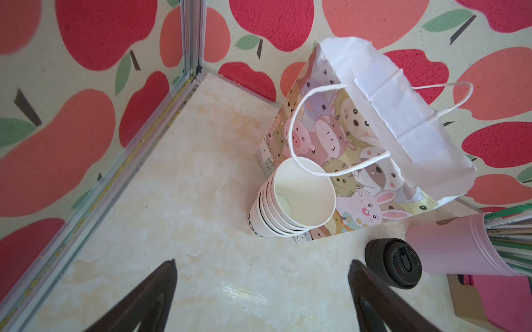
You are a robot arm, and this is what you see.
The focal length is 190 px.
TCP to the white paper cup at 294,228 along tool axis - 11.3 cm
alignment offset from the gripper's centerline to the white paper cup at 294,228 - Right: 4.1 cm and down: 8.9 cm
